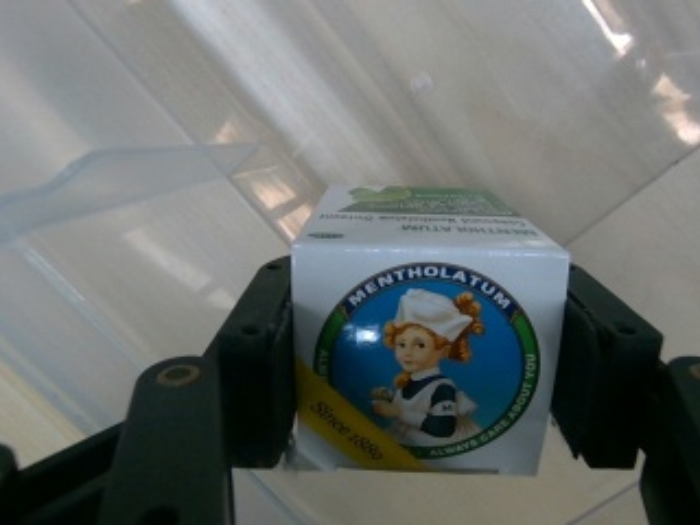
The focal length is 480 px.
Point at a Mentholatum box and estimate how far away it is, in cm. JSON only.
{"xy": [429, 274], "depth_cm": 7.6}
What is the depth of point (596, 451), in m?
0.076
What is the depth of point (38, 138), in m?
0.157
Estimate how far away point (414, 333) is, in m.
0.078
